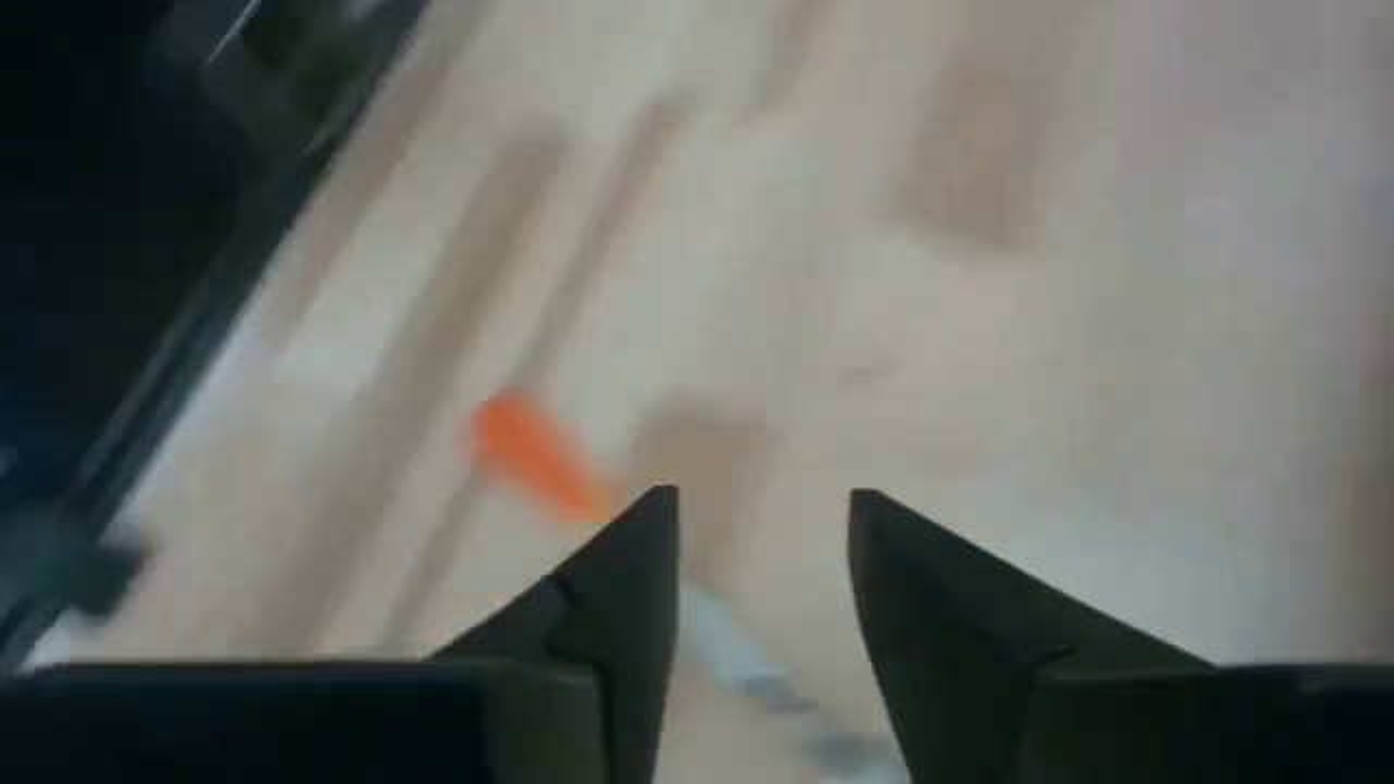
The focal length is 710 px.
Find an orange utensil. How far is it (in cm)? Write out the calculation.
Position in the image: (519, 447)
Endpoints: (521, 485), (569, 438)
Span in pixels = sqrt((569 - 521)**2 + (485 - 438)**2) = 67 px
Physical span ~ 2.0 cm
Distance from the camera = focal length * physical span / span in pixels = 710 * 2.0 / 67 = 21.2 cm
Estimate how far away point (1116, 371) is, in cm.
20.2
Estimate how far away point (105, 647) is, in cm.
20.4
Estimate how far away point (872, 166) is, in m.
0.230
